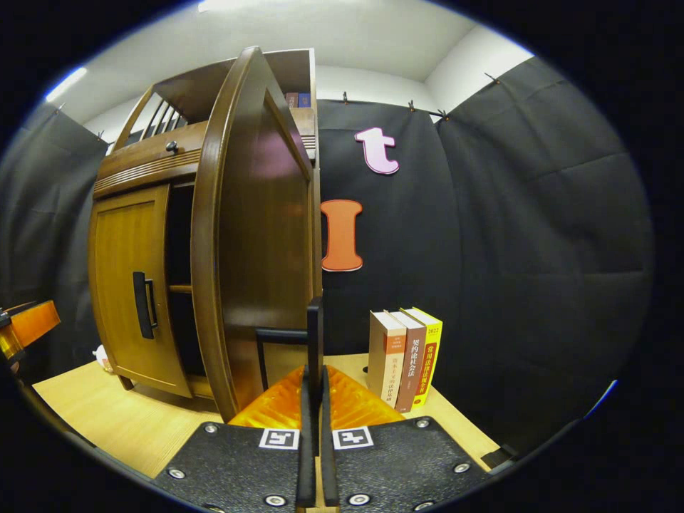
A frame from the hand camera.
The straight-line distance between the surface at (425, 124) and the surface at (479, 392) is 1505 mm.
The estimated distance from the surface at (194, 141) to the surface at (149, 338) is 449 mm.
Subtracting the depth of the surface at (206, 342) from that of the surface at (447, 285) gives 817 mm.
The z-distance from the camera to the surface at (425, 124) is 999 mm.
